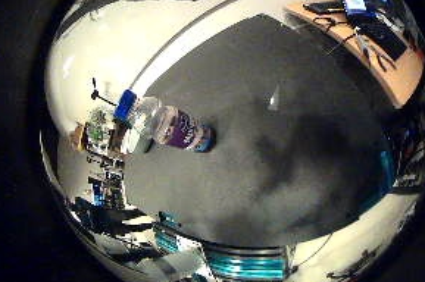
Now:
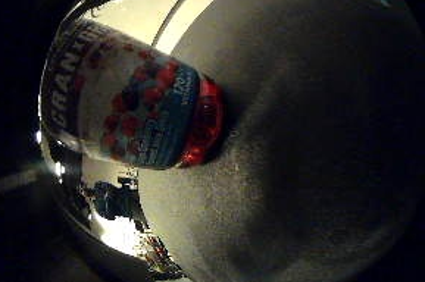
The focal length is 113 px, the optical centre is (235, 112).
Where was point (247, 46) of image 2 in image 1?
[223, 117]
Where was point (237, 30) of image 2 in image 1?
[220, 105]
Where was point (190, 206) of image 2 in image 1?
[201, 167]
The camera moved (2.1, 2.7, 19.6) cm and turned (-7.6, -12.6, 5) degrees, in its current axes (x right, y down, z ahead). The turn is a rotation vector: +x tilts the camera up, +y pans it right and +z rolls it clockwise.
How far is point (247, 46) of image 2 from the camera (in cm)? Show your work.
Match in image 1: (223, 117)
Lens distortion: too large to triangulate
Depth by eye ~ 7.8 cm
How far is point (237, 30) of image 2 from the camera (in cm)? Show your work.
Match in image 1: (220, 105)
Lens distortion: too large to triangulate
Depth by eye ~ 9.9 cm
